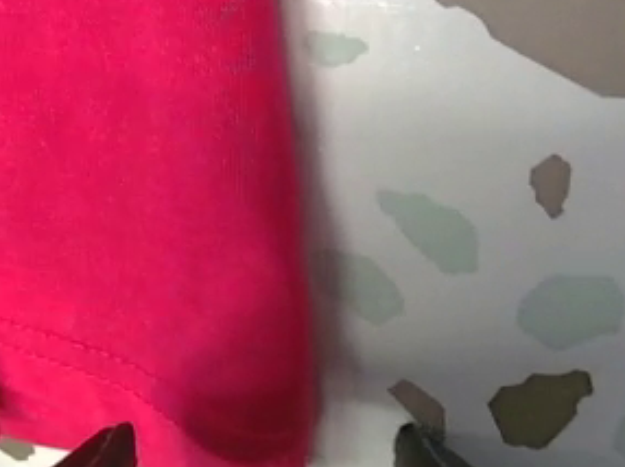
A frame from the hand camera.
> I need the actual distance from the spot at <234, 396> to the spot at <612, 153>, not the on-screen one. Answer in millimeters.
Straight line: 74 millimeters.
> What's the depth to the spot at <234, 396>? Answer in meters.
0.15 meters or so.
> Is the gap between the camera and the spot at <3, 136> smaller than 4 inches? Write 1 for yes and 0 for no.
0
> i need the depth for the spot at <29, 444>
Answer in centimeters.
Maybe 21 centimeters.
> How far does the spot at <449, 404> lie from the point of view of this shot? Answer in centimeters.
The camera is 14 centimeters from the spot at <449, 404>.
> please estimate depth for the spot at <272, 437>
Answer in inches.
It's about 6 inches away.
